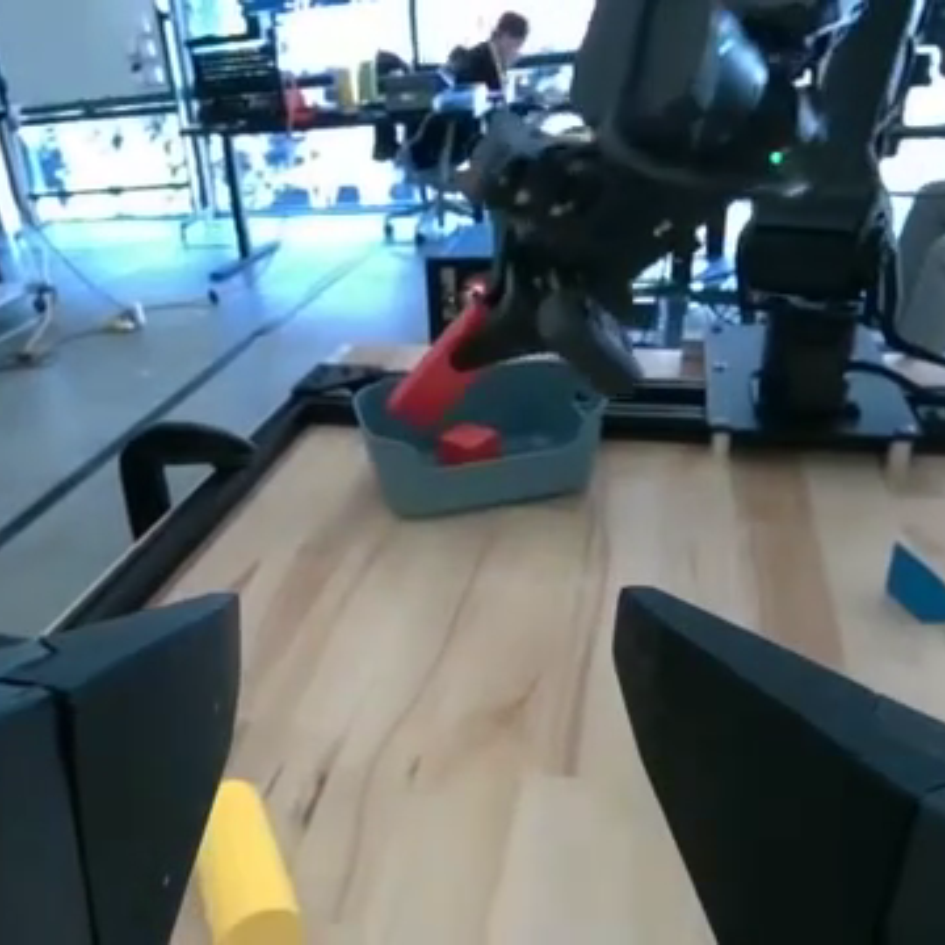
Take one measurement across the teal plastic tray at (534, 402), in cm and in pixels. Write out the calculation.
Real size ≈ 14.7 cm
Opposite edges: (369, 453), (600, 423)
Size in the image = √((600 - 369)² + (453 - 423)²) = 233 px
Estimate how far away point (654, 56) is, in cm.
33.7
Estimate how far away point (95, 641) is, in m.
0.082
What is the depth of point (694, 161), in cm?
38.4
